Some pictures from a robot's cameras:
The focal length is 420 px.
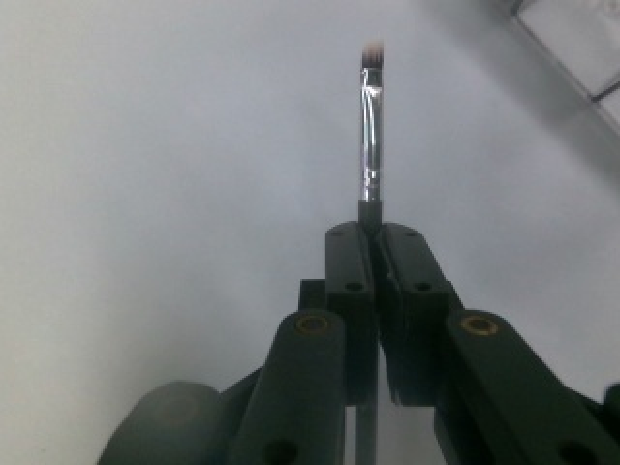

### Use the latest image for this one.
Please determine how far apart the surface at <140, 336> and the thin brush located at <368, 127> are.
Close to 11 centimetres.

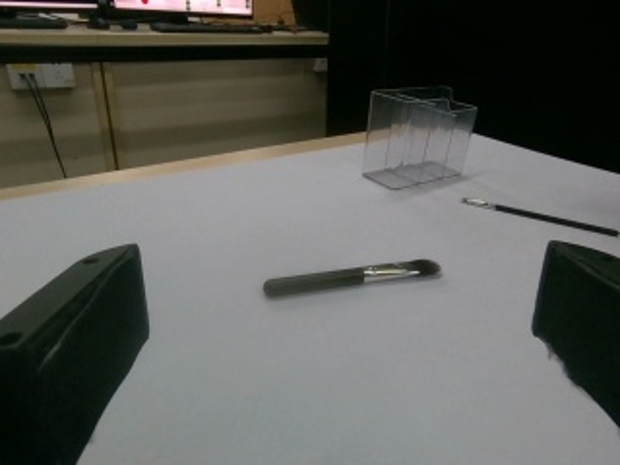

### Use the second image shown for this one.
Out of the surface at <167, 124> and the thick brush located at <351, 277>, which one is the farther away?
Looks like the surface at <167, 124>.

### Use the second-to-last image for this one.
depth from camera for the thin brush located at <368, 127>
Somewhere near 14 centimetres.

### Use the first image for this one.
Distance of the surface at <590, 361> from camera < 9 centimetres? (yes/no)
no

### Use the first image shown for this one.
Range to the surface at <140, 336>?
16 centimetres.

